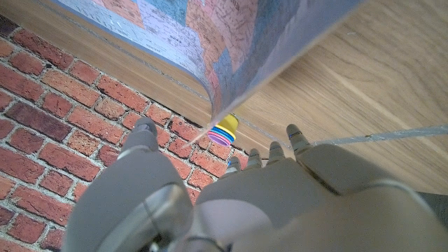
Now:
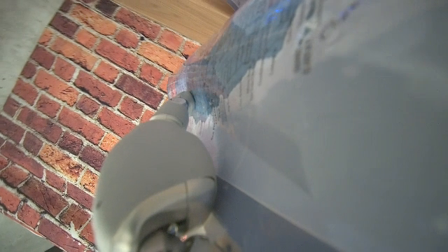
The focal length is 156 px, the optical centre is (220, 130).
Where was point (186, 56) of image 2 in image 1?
[102, 89]
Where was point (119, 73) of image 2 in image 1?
[12, 101]
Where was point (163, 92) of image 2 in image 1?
[71, 125]
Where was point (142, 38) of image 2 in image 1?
[49, 65]
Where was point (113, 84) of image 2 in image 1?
[3, 113]
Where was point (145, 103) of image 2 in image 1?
[46, 136]
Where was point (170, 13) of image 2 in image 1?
[81, 52]
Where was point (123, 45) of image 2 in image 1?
[21, 70]
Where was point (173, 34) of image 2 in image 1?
[88, 67]
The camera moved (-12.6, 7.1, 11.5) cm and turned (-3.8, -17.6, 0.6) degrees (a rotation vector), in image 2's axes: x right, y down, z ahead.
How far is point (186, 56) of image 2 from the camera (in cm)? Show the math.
Same point in image 1: (102, 89)
Lens distortion: small, but non-square pixels can throw off triangulation
Depth by eye: about 56.8 cm
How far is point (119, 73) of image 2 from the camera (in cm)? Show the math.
Same point in image 1: (12, 101)
Lens distortion: small, but non-square pixels can throw off triangulation
Depth by eye: about 57.7 cm
